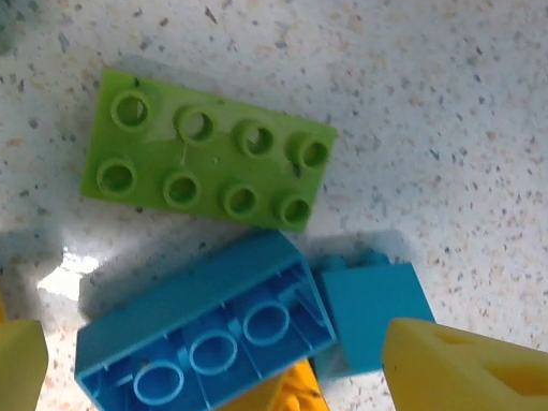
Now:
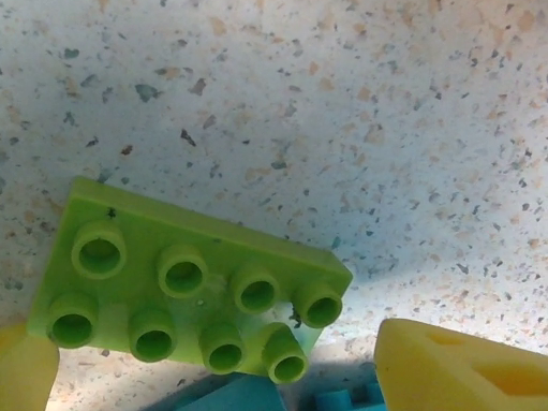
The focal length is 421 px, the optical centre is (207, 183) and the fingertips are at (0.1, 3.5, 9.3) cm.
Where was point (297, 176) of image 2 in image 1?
[295, 56]
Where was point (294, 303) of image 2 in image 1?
[295, 158]
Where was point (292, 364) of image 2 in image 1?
[298, 206]
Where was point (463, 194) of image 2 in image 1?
[429, 84]
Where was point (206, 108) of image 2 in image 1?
out of view
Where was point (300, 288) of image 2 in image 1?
[297, 142]
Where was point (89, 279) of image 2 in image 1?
[125, 132]
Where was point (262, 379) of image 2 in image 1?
[274, 232]
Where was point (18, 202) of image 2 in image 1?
[77, 61]
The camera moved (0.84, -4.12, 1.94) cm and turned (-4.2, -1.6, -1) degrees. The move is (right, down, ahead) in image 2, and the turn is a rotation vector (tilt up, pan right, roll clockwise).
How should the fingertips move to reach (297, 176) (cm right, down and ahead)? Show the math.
Same point in image 1: (295, 56)
Lens distortion: small
Without the rotation = (295, 56) rotated by (4.2, 1.6, 1) degrees = (312, 22)
Shift in y = 22 - 176 = -154 px
Pixels from centre = 22 - 183 = -161 px
Depth = (focal length * move down - pixels from centre * move ahead) / shift = (421 * (-4.12) - (-161) * 1.94) / (-154) = (-1734.52 - (-312.34)) / (-154) = -1422.18 / (-154) = 9.2 cm
Right of the camera = (x - centre x) * depth / focal length = (297 - 207) * 9.2 / 421 = 2.0 cm
Down from the camera = (y - centre y) * depth / focal length = (176 - 183) * 9.2 / 421 = -0.2 cm
Offset = (right, down, depth) - fingertips = (2.0, -0.2, 9.2) - (0.1, 3.5, 9.3) = (1.9, -3.7, -0.1) cm
Between the fingers? no
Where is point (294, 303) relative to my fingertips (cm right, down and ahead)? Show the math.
Same point in image 1: (295, 158)
Lens distortion: small
Without the rotation = (295, 158) rotated by (4.2, 1.6, 1) degrees = (309, 128)
Shift in y = 128 - 303 = -175 px
Pixels from centre = 128 - 183 = -55 px
Depth = (focal length * move down - pixels from centre * move ahead) / shift = (421 * (-4.12) - (-55) * 1.94) / (-175) = (-1734.52 - (-106.7)) / (-175) = -1627.82 / (-175) = 9.3 cm
Right of the camera = (x - centre x) * depth / focal length = (294 - 207) * 9.3 / 421 = 1.9 cm
Down from the camera = (y - centre y) * depth / focal length = (303 - 183) * 9.3 / 421 = 2.7 cm
Offset = (right, down, depth) - fingertips = (1.9, 2.7, 9.3) - (0.1, 3.5, 9.3) = (1.8, -0.8, 0.0) cm
Between the fingers? yes
